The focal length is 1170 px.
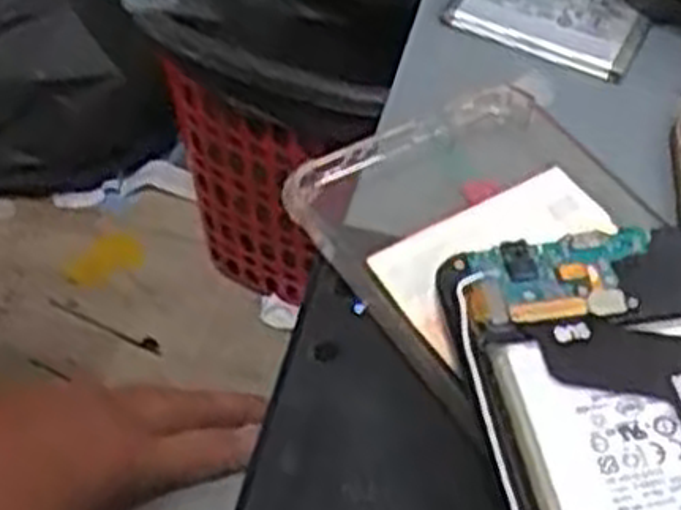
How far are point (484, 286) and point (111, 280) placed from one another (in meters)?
0.99

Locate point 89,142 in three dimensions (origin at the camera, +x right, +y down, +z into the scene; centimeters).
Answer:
(-25.3, -11.3, 117.9)

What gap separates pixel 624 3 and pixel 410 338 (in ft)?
0.54

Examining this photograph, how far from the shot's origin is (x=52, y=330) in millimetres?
1181

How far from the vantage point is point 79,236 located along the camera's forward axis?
126.5 cm

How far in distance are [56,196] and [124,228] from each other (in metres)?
0.09

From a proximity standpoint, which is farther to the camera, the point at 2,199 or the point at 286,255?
the point at 2,199

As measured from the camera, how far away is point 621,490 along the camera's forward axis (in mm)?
238

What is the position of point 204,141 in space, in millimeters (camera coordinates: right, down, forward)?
(-121, -102, 1043)

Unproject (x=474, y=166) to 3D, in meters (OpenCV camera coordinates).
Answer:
(0.039, -0.026, 0.337)

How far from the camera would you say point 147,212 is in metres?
1.28

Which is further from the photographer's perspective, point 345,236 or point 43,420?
point 43,420

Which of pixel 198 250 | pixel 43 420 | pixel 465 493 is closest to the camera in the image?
pixel 465 493

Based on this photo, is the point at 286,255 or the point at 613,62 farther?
the point at 286,255

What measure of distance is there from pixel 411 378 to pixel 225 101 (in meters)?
0.72

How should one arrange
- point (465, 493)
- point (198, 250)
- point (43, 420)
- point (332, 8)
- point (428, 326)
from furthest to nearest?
point (198, 250) > point (332, 8) > point (43, 420) > point (428, 326) > point (465, 493)

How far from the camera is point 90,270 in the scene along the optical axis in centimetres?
123.3

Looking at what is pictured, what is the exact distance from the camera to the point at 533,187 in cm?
31.3

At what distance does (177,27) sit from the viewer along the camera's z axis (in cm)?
94.0

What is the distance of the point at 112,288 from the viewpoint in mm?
1217

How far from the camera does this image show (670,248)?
11.27 inches

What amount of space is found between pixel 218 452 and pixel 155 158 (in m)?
0.80

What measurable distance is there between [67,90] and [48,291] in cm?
20.6
